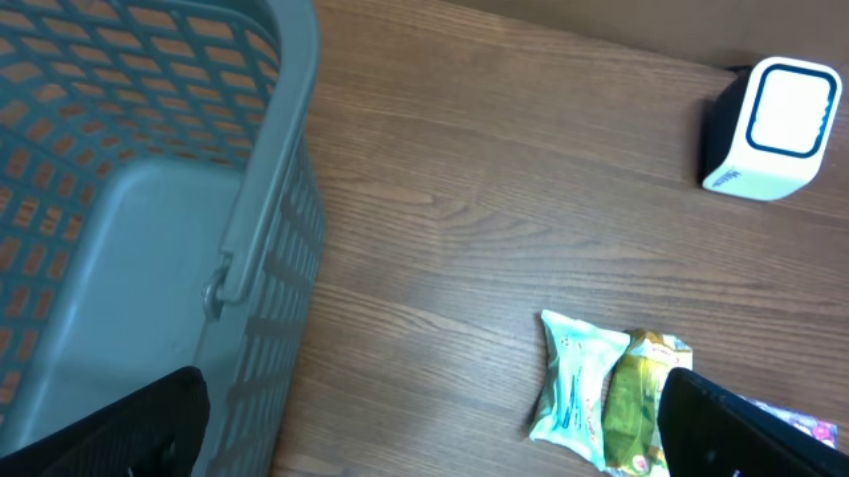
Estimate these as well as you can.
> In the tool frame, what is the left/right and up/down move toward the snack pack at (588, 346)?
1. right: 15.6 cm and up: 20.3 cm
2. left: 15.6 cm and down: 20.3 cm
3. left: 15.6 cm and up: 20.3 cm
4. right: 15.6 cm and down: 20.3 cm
4
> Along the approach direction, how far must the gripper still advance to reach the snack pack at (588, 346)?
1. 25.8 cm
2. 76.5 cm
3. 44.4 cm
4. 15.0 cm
1
